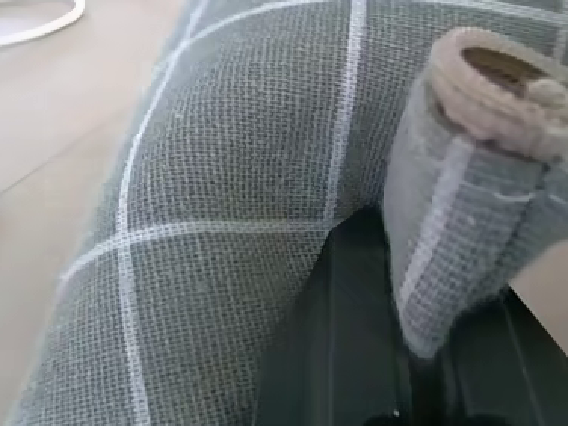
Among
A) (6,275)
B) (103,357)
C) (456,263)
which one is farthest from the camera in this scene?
(6,275)

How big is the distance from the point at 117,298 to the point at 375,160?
0.135 ft

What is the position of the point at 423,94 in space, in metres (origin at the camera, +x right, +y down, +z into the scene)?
(0.014, -0.012, 0.060)

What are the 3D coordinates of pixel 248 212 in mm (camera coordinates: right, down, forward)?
(-5, 0, 86)

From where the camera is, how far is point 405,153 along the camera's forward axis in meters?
0.065

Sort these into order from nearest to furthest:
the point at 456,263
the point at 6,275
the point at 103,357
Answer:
the point at 456,263 < the point at 103,357 < the point at 6,275

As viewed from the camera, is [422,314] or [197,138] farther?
[197,138]

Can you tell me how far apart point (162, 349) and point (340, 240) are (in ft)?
0.091

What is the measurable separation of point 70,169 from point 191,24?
0.180 metres

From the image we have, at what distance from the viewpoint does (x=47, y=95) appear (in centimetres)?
34.4

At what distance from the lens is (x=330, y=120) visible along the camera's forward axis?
0.285 ft

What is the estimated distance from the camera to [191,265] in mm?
82

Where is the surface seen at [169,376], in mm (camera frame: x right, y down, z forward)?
(-14, 20, 77)

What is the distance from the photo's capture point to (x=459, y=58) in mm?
58

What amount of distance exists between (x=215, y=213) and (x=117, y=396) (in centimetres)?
2.7

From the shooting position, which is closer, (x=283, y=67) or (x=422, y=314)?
(x=422, y=314)

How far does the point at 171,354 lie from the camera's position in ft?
0.255

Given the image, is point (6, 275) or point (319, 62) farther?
point (6, 275)

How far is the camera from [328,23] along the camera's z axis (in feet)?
0.296

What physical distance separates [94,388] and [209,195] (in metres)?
0.029

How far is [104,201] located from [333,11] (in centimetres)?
4.6

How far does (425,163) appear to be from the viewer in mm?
58

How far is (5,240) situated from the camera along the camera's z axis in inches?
8.98
